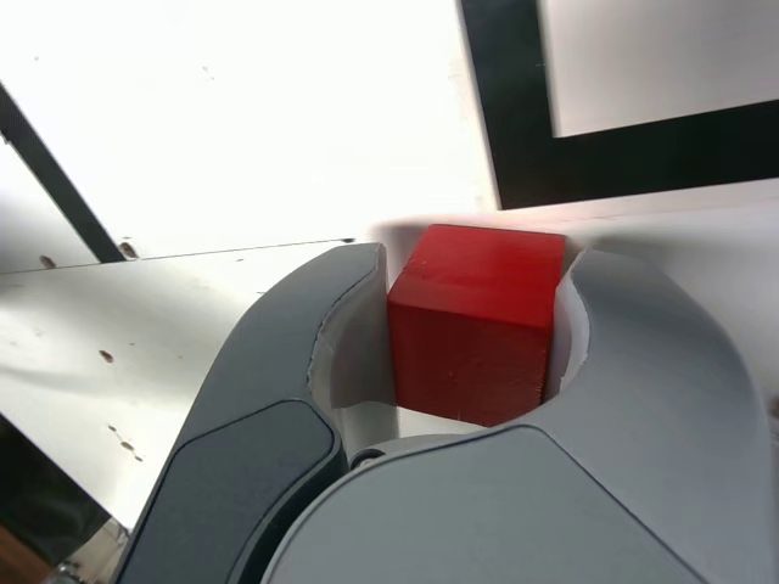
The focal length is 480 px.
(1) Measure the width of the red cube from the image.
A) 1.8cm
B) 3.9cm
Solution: B
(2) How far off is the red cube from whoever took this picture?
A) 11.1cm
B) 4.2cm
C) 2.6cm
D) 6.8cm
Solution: A
